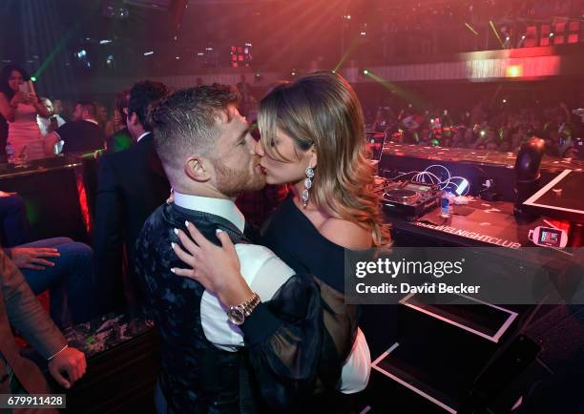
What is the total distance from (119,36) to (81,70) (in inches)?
60.7

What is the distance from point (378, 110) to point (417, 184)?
24.7ft

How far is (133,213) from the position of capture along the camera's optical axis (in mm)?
2311

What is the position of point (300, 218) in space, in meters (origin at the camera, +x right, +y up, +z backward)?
(0.03, -0.04, -1.33)

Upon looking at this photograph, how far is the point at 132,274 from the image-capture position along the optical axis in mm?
2568

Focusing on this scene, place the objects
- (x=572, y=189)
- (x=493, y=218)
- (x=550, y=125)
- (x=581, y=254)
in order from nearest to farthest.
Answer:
(x=581, y=254)
(x=572, y=189)
(x=493, y=218)
(x=550, y=125)

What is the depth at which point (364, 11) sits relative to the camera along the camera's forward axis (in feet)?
31.6

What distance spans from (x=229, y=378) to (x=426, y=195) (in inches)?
80.2

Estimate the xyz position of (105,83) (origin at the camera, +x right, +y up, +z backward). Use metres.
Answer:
(-5.84, 3.87, -12.02)

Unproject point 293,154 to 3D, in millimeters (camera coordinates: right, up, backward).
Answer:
(5, 191, -1385)

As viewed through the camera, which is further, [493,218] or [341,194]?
[493,218]

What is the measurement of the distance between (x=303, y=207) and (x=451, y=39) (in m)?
9.64

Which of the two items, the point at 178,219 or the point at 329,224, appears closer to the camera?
the point at 178,219

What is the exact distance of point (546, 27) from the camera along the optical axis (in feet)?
25.6

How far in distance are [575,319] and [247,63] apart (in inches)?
481

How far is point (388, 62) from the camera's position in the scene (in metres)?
10.1

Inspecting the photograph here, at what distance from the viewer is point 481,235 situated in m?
2.25

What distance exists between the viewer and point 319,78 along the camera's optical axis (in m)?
1.35

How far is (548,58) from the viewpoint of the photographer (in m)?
7.89

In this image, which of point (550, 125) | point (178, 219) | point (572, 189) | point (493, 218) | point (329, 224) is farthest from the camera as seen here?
point (550, 125)

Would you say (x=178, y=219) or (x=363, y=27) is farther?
(x=363, y=27)

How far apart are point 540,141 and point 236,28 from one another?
439 inches

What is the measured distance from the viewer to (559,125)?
21.8 feet
